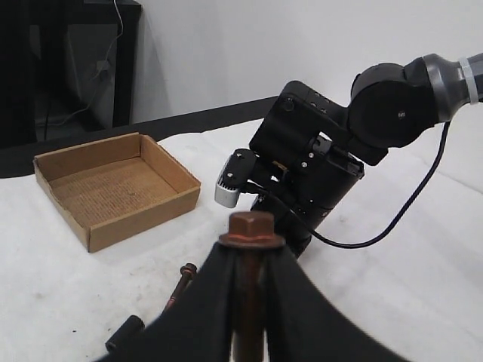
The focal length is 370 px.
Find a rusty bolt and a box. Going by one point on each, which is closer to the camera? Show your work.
Rusty bolt: pixel (250, 228), depth ≈ 10.7 cm
Box: pixel (115, 188), depth ≈ 52.0 cm
Comparison: 10.7 < 52.0
Closer to the camera: rusty bolt
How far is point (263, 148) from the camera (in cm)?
36.2
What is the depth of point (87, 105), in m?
1.932
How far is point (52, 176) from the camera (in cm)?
50.5
